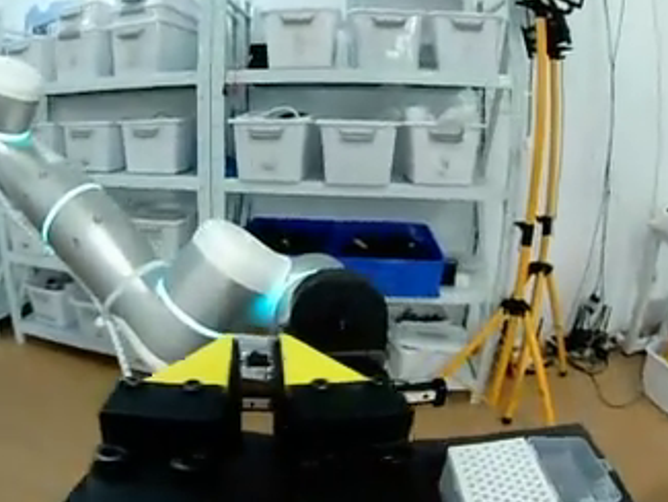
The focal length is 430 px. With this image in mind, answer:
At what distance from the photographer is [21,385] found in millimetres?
1567

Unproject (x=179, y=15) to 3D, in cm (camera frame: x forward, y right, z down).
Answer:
(155.5, -63.4, -99.2)

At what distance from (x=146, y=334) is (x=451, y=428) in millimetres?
1552

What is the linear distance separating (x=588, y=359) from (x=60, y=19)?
3.187m

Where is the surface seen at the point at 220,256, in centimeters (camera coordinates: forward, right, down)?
(41.2, -10.9, 0.6)

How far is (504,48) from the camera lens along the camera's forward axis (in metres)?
1.436

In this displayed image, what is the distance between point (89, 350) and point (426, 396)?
7.170 ft

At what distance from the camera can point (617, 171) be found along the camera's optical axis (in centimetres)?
206.2

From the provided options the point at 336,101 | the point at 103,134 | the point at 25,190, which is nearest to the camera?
the point at 25,190

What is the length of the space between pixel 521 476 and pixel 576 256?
2.127 meters

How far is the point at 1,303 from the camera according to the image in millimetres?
1985

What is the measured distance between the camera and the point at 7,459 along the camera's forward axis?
1135 millimetres

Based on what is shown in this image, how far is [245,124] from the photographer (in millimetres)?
1471

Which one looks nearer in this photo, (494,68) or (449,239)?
(494,68)

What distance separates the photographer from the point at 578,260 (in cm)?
219.2

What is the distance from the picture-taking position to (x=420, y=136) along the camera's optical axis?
147.8 cm

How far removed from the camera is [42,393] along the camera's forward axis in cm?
156.0

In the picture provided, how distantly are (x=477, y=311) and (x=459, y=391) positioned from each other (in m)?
0.461

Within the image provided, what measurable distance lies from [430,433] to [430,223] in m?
1.030

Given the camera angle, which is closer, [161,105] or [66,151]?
[66,151]

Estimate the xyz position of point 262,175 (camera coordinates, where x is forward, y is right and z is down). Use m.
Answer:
(1.564, -0.264, -0.276)

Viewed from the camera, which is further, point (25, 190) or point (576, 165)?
point (576, 165)

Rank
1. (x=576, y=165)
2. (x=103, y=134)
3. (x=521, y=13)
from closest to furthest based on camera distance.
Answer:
(x=521, y=13) < (x=103, y=134) < (x=576, y=165)
